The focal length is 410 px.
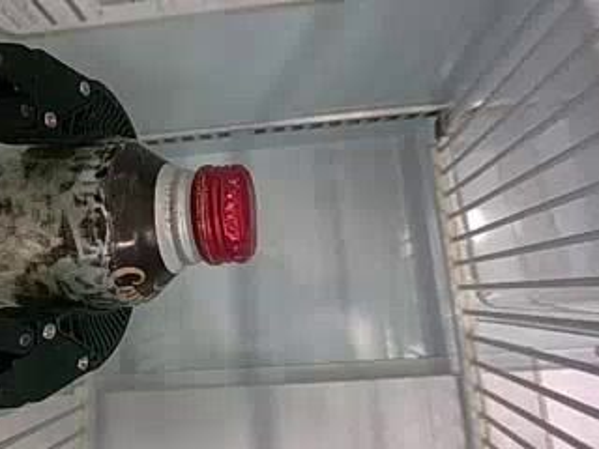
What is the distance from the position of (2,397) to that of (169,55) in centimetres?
17.3

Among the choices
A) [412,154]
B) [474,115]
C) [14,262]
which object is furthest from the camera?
[412,154]

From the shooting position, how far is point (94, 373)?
11.88 inches

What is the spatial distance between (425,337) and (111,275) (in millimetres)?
250

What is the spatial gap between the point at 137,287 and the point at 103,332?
0.023 meters

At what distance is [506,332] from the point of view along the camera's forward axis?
269 millimetres

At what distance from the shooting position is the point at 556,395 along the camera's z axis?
19.2cm

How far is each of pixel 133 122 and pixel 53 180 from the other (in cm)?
16.7

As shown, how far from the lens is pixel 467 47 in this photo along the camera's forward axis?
229 mm

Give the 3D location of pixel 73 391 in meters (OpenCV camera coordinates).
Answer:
(-0.165, 0.123, 0.284)

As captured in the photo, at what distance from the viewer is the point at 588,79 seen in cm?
15.9

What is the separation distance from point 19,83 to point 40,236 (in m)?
0.046

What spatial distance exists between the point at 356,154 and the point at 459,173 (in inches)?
3.13

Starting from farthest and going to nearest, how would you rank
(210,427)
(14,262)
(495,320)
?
(210,427) > (495,320) > (14,262)

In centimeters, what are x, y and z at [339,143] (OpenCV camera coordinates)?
(3.1, -6.5, 32.8)

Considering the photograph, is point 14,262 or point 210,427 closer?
point 14,262

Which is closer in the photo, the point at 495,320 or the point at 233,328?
the point at 495,320

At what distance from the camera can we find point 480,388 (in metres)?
0.275

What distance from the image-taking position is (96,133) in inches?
5.54

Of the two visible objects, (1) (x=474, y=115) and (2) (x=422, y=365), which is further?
(2) (x=422, y=365)

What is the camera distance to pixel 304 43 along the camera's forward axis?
21.2 centimetres

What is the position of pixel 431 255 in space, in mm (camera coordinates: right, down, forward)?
(101, 24, 321)

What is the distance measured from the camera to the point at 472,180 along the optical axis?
26.1 cm
